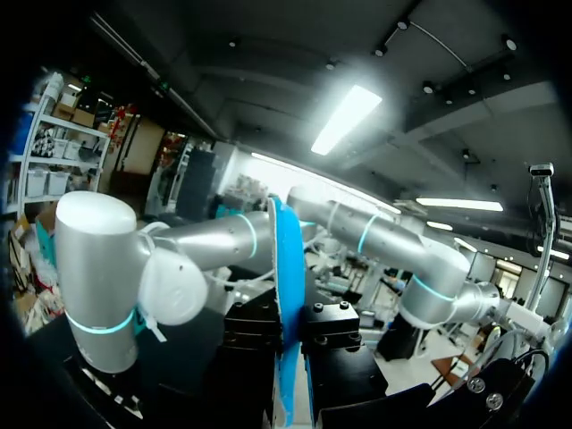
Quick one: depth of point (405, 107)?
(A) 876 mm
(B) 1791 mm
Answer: B
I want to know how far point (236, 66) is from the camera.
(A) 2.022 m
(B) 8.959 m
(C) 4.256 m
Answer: A
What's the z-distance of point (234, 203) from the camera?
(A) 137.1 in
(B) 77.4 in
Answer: B
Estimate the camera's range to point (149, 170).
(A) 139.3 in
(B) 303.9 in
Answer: A
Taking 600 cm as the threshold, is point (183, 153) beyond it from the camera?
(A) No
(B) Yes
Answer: A
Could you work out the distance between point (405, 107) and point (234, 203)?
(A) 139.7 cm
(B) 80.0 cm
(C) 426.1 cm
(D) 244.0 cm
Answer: D
